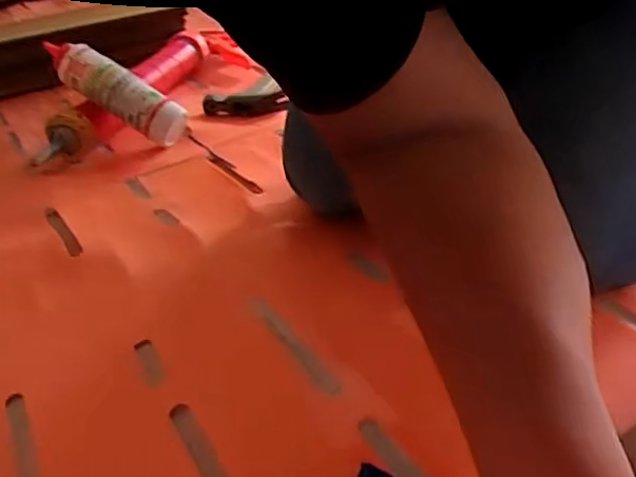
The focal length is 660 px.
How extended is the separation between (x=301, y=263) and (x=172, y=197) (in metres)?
0.165

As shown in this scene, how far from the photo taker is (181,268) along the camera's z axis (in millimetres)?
652

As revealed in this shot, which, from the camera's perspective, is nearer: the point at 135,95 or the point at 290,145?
the point at 290,145

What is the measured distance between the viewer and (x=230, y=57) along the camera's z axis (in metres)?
1.085

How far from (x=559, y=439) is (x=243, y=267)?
1.300 ft

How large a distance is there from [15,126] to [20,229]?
35.4 cm

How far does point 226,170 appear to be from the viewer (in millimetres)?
770

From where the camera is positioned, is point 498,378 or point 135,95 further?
point 135,95

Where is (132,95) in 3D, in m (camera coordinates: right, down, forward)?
(-0.238, -0.184, 0.832)

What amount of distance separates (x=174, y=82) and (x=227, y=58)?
9.7 cm

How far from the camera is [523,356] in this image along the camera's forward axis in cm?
29.6

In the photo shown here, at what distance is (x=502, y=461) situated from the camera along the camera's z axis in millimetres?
281

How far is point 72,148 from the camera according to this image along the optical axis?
0.820 m

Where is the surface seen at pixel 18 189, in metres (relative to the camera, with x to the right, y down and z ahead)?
(-0.393, -0.064, 0.844)

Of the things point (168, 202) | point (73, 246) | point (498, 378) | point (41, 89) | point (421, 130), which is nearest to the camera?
point (498, 378)

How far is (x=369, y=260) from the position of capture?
0.564m

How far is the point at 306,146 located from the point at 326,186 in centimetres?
4.6

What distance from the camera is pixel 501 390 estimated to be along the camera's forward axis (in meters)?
0.293

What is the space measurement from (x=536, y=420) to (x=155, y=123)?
2.200 ft

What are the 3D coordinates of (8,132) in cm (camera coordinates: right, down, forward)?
(-47.3, -16.2, 98.2)

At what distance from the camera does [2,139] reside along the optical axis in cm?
98.1

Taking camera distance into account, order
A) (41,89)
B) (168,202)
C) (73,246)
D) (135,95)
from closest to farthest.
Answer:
(73,246)
(168,202)
(135,95)
(41,89)

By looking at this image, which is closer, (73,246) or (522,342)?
(522,342)
